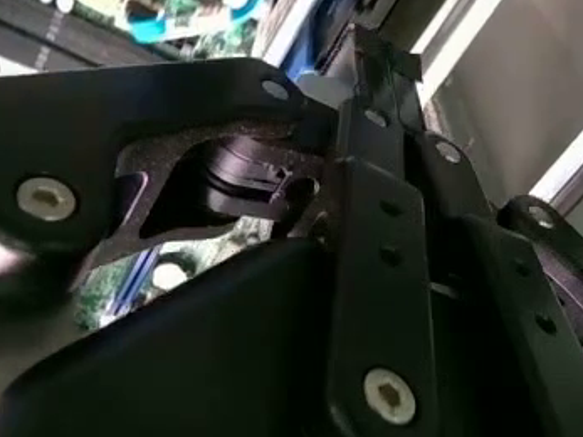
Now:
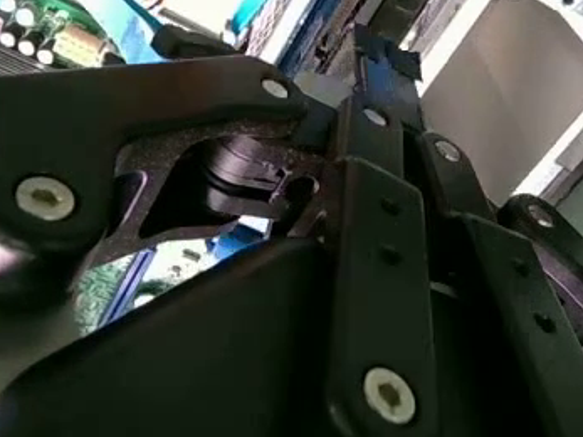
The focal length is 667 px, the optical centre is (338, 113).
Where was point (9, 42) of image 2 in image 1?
out of view
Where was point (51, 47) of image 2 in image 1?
out of view
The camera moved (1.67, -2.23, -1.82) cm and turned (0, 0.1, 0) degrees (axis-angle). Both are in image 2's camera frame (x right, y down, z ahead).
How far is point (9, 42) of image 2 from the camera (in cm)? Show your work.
Match in image 1: out of view, so can't triangulate
Estimated depth ≈ 31.1 cm
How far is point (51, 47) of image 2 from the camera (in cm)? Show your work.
Match in image 1: out of view, so can't triangulate
Estimated depth ≈ 31.8 cm
